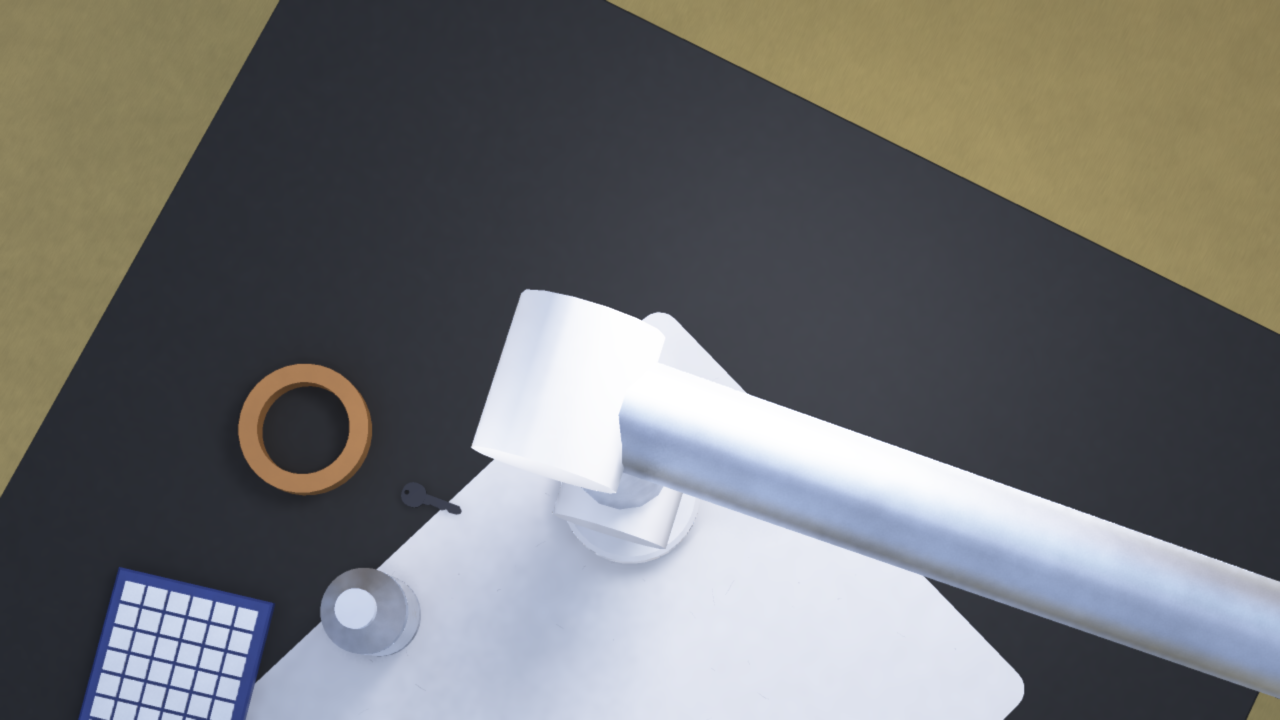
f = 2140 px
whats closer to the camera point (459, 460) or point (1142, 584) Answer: point (1142, 584)
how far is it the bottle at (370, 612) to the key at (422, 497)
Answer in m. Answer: 0.18
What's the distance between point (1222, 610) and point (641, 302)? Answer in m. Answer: 0.67
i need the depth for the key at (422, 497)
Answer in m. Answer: 1.76
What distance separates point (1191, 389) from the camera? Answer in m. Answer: 1.78
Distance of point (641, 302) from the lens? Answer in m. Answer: 1.79
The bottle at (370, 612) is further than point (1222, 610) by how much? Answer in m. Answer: 0.35
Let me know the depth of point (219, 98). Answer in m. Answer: 2.46
